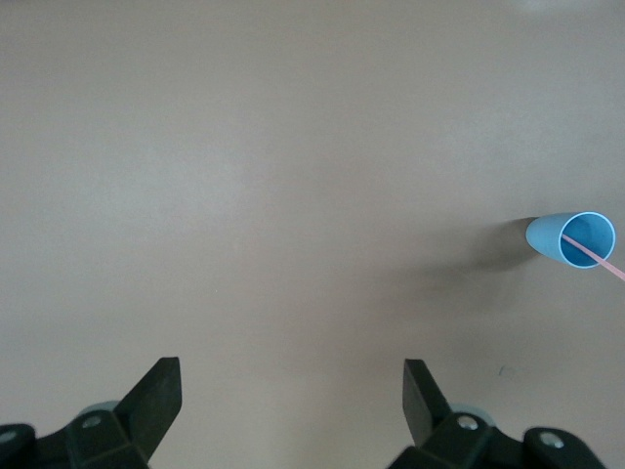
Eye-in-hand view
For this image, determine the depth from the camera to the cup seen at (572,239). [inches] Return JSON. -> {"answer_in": 21.4}
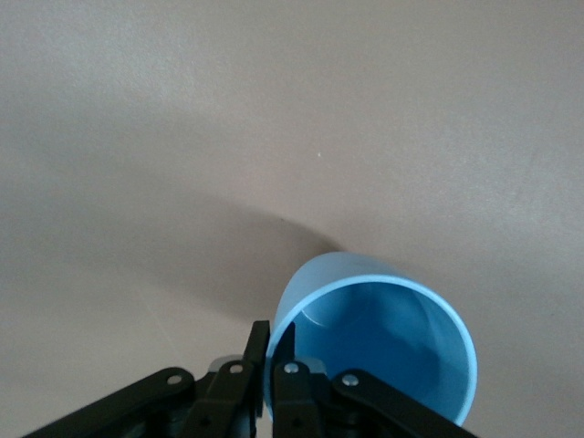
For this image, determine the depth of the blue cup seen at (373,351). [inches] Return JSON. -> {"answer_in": 7.8}
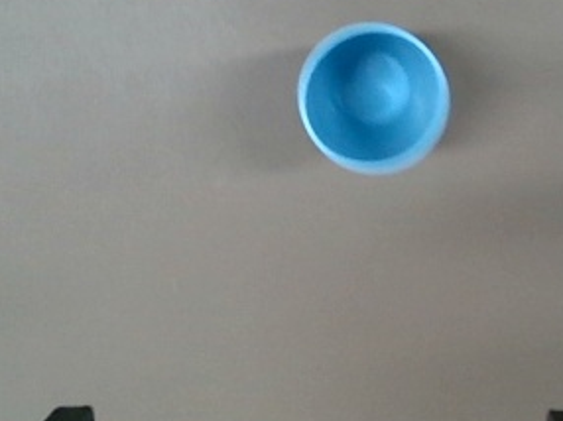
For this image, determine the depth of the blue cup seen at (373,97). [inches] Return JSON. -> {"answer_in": 19.1}
